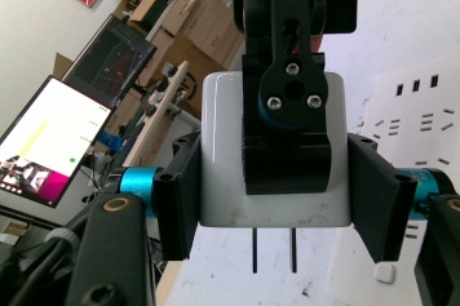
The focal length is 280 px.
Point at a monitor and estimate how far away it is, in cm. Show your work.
Location: (29, 167)
Edge pixels: (12, 193), (74, 90)
Size in pixels = sqrt((74 - 12)^2 + (193 - 90)^2) = 120 px
True size ≈ 66.1 cm
Distance from the camera = focal length * true size / size in pixels = 280 * 66.1 / 120 = 154.2 cm
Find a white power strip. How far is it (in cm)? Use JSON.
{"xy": [428, 114], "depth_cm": 21.7}
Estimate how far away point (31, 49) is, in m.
2.228
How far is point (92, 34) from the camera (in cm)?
245.6
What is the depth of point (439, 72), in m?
0.228
